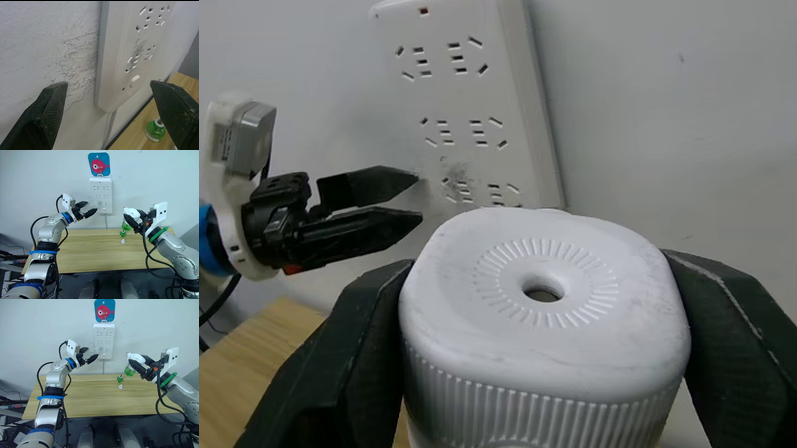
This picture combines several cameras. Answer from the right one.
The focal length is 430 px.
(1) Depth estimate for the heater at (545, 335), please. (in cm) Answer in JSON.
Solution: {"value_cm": 7.3}
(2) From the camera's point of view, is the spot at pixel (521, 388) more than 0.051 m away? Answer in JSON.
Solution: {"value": true}
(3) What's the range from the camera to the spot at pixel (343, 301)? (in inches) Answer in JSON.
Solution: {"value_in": 2.9}
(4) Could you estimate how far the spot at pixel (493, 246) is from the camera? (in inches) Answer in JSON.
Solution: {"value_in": 4.0}
